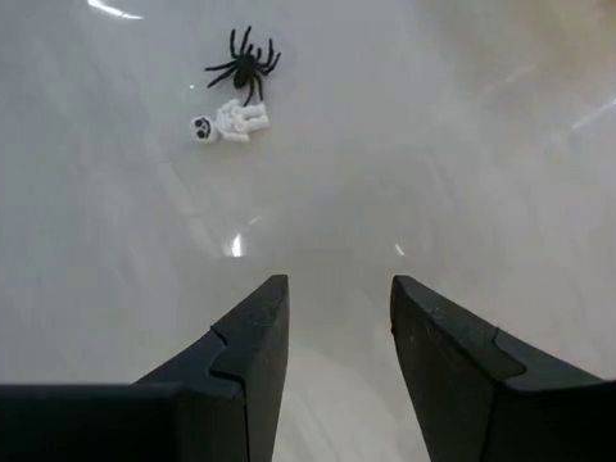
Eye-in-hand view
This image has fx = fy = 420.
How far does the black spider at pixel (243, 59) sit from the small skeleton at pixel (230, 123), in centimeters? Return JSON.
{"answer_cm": 3.3}
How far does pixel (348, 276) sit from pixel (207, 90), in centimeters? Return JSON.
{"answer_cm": 10.7}
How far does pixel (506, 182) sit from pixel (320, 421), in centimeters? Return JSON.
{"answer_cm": 13.8}
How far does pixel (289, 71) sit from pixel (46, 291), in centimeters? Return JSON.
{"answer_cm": 15.0}
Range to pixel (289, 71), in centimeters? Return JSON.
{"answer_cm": 19.2}
